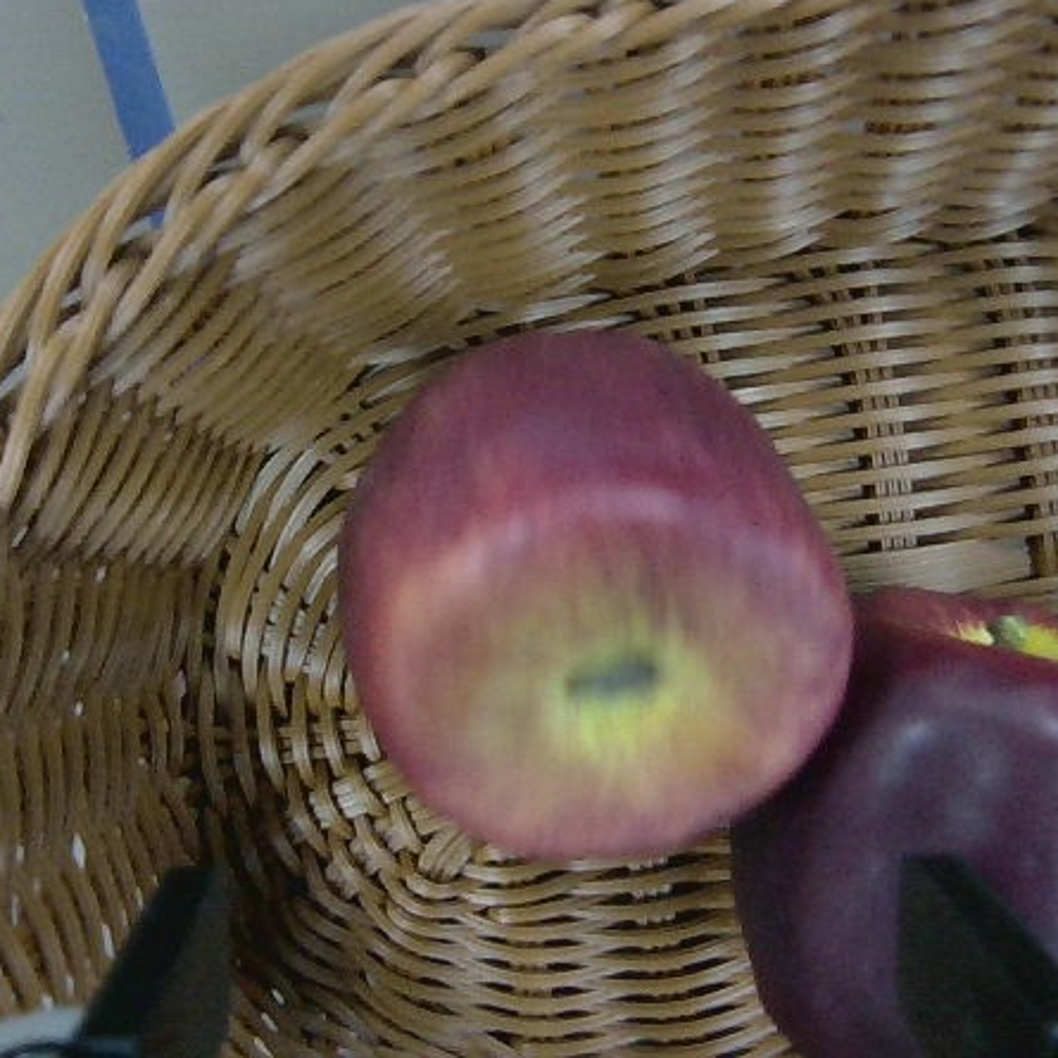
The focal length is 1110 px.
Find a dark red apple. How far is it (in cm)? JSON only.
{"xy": [593, 595], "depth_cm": 15.3}
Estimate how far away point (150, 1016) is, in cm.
11.3
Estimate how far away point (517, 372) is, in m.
0.176
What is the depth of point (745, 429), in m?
0.177
